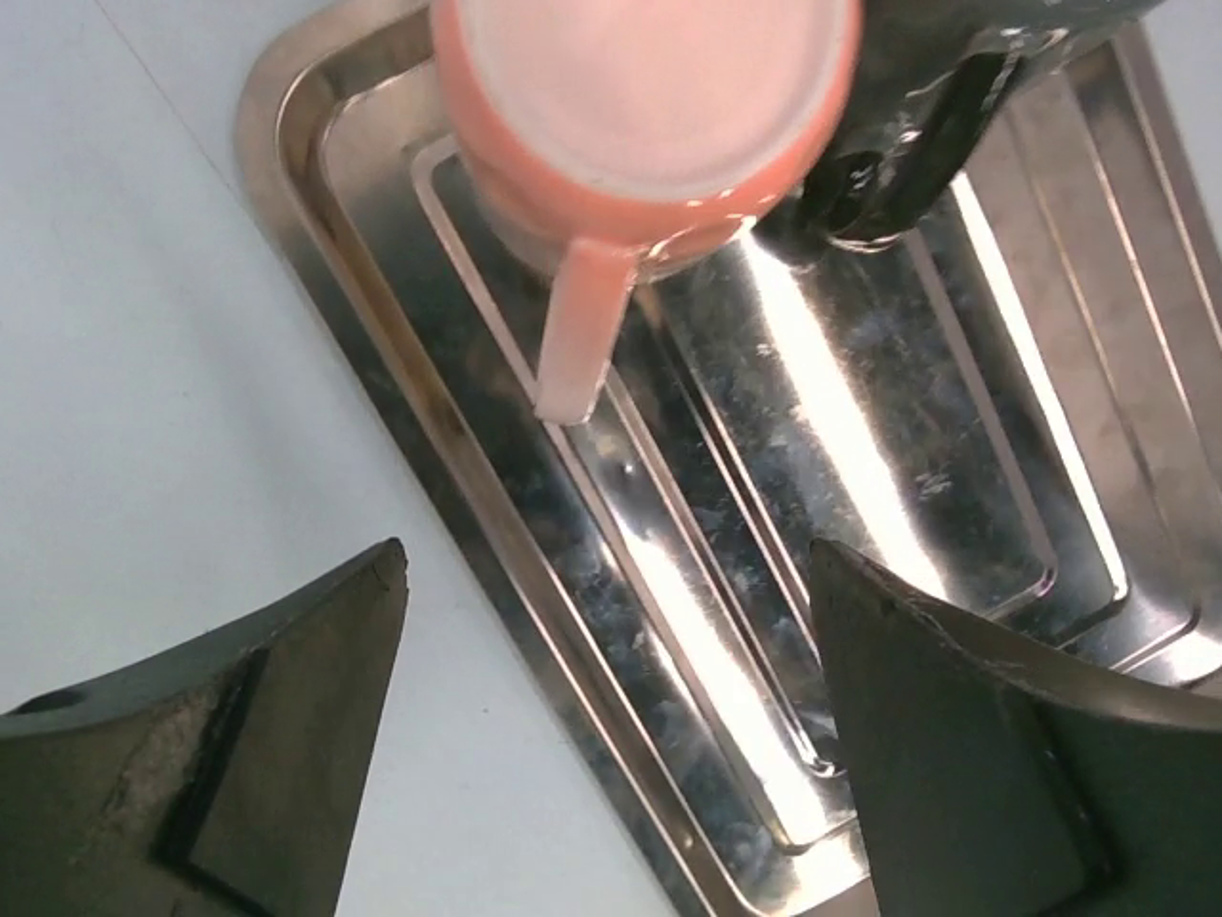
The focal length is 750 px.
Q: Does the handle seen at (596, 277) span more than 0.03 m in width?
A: No.
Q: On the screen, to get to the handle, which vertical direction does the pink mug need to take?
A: Down.
